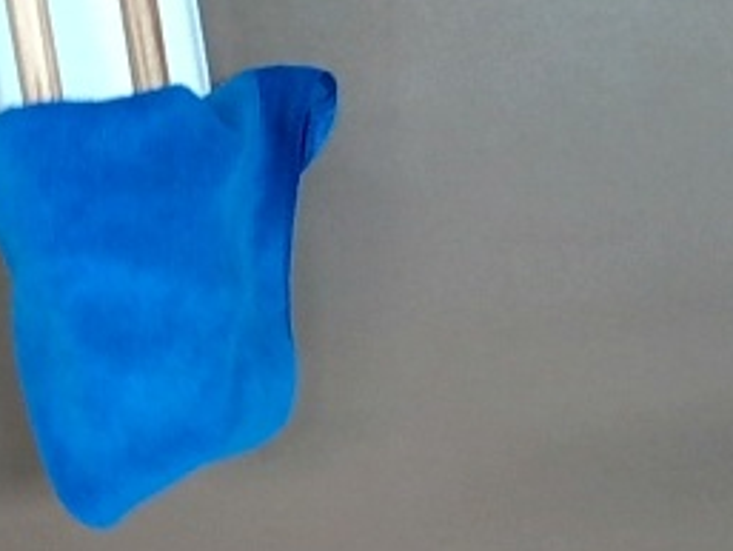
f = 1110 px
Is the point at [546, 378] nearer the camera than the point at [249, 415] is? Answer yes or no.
No
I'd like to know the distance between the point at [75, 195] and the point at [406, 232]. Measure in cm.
20.9 centimeters
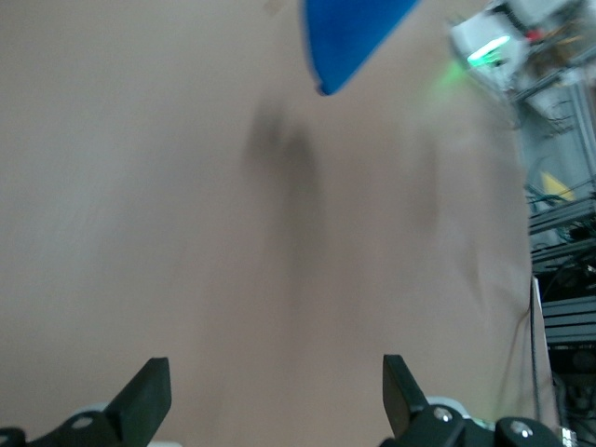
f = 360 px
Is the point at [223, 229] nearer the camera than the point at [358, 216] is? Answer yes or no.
Yes
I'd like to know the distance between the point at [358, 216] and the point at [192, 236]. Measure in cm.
26.1 centimeters
